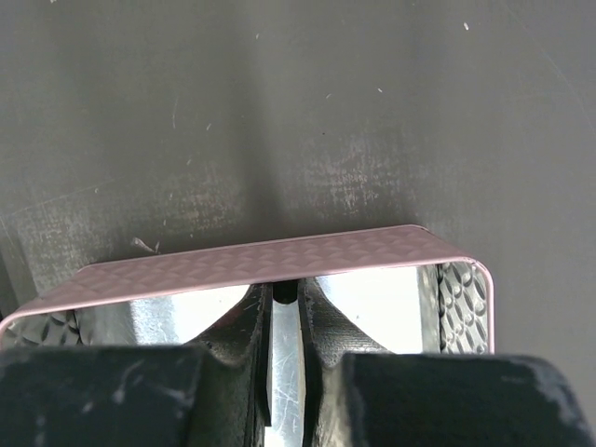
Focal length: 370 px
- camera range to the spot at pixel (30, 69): 149 mm
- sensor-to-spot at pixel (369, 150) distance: 164 mm
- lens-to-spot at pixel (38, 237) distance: 162 mm
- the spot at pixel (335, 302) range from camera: 174 mm
